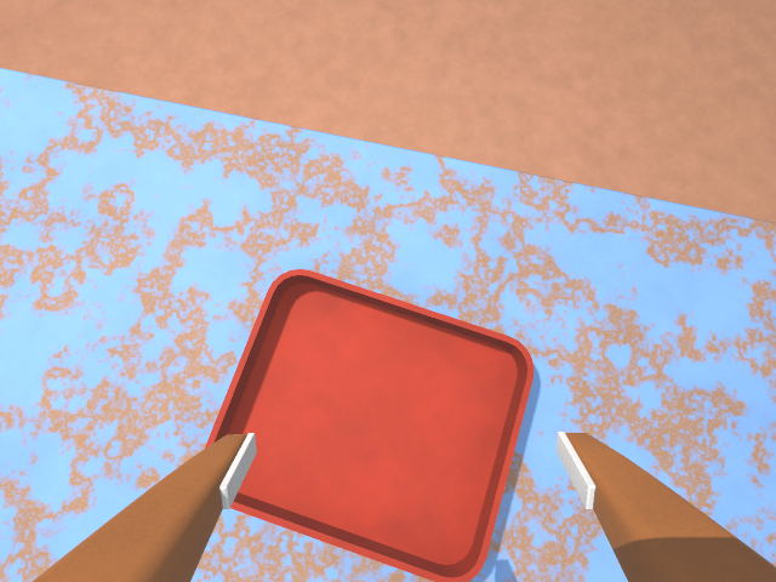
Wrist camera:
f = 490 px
(1) Relative move from jaws to point (308,553)? Use centimetres. Reply in plain English.
Solution: I'd say 7.3 cm to the left, 23.7 cm down and 21.0 cm forward.
(2) What's the horizontal offset of the tray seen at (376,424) from the tool tip in this view? Use centimetres. Reply in plain English.
Solution: Something like 2.0 cm to the left.
(3) Is point (255,560) positioned less than 20 cm from the arm's fingertips? Yes or no?
Solution: No
(4) How far do the fingertips need to slide left or right to match up with point (141,449)? Use centimetres. Reply in plain English.
Solution: Should be 21.3 cm to the left.
(5) What's the approach-axis offset to the tray from the fingertips? Use centimetres. Reply in plain English.
Solution: Approximately 25.7 cm.
(6) Give the along-axis distance from the fingertip plane to point (141,449). Use centimetres. Reply in plain English.
Solution: Looks like 24.2 cm.
